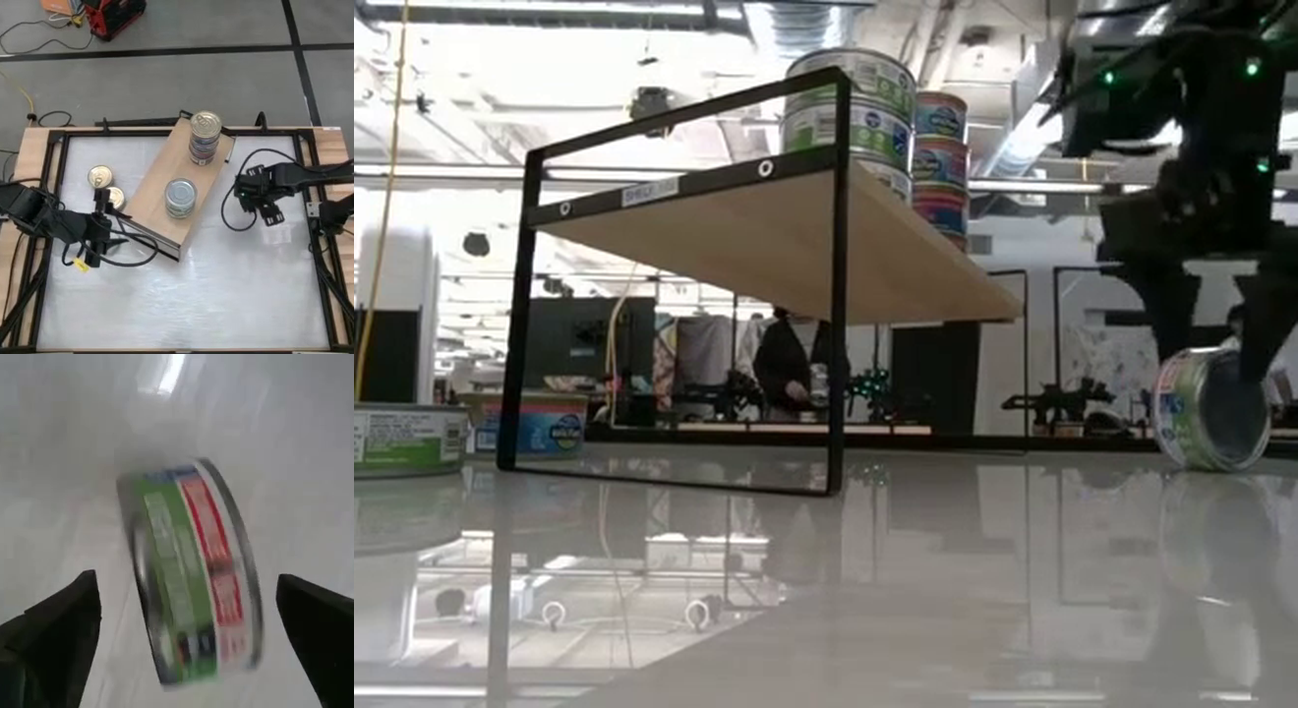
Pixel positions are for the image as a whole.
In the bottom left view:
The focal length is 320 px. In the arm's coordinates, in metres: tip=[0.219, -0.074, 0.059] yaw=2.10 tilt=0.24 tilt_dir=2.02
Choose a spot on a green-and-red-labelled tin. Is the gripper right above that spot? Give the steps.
Green-and-red-labelled tin: pixel (190, 571)
Going straight down, the gripper lands at: (196, 586)
Gap right in the picture ≈ -0.008 m
Gap up in the picture ≈ 0.015 m
Picture right, in the arm's axes = (cos(yaw), sin(yaw)) = (cos(2.10), sin(2.10)) = (-0.505, 0.863)
Picture up, in the arm's axes = (-sin(yaw), cos(yaw)) = (-0.863, -0.505)
Move = gap right × picture right + gap up × picture up = -0.008 × (-0.505, 0.863) + 0.015 × (-0.863, -0.505) = (-0.009, -0.014) m
Target = tip + move = (0.219, -0.074) + (-0.009, -0.014) = (0.210, -0.088) m
Distance to move = √((-0.009)² + (-0.014)²) = 0.017 m
Lined up (within 0.02 m)? 0.017 < 0.02, so yes
